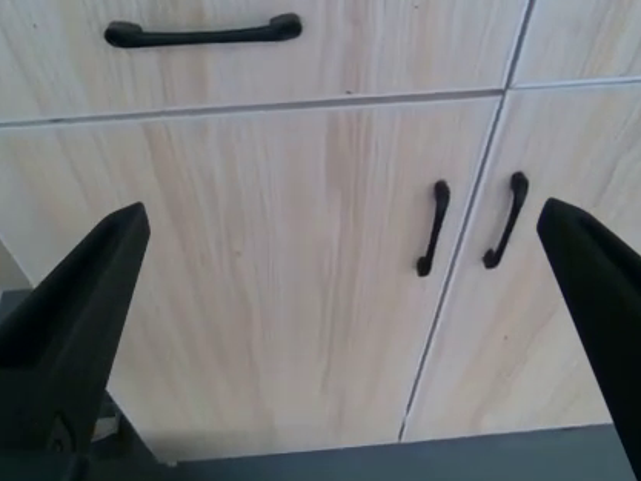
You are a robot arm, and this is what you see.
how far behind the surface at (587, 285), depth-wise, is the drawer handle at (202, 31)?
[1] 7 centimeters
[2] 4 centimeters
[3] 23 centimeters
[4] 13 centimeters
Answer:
3
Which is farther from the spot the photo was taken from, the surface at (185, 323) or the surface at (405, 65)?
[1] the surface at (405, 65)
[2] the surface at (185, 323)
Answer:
2
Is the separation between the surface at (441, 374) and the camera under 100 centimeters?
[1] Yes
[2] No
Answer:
1
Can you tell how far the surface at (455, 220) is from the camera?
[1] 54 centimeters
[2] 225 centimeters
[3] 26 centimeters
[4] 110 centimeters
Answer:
1
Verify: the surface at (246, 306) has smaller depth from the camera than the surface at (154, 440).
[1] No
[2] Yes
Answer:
2
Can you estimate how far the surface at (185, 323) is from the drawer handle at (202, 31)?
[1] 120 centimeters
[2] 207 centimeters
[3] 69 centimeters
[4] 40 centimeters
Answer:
4
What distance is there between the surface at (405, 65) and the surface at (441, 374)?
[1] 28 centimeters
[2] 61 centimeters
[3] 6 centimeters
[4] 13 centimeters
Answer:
2
